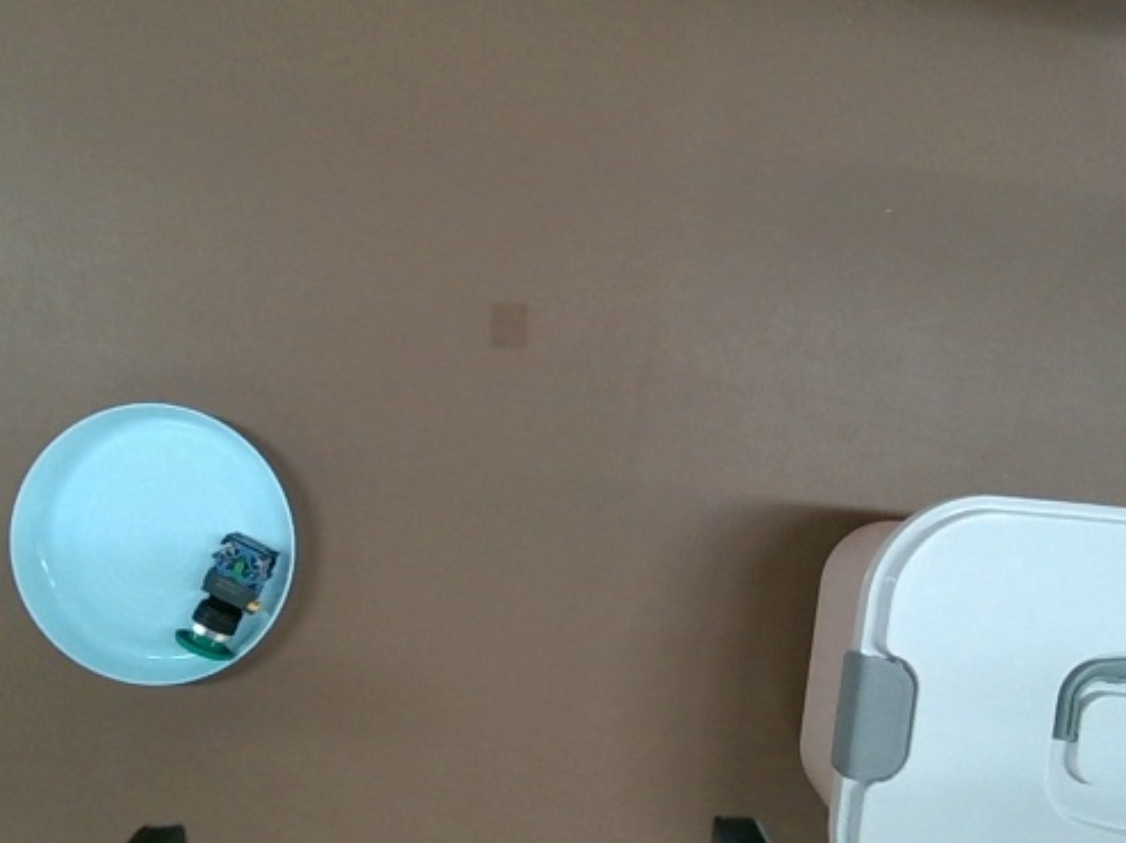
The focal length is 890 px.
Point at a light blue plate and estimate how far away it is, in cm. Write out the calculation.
Position in the image: (131, 497)
Opposite edges: (26, 481), (279, 607)
Apparent span = √((279 − 26)² + (607 − 481)²) = 283 px
Real span ≈ 18.5 cm
Depth = focal length × real span / apparent span = 890 × 18.5 / 283 = 58.2 cm
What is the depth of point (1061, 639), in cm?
44.5
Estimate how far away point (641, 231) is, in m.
0.59
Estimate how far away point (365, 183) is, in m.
0.58
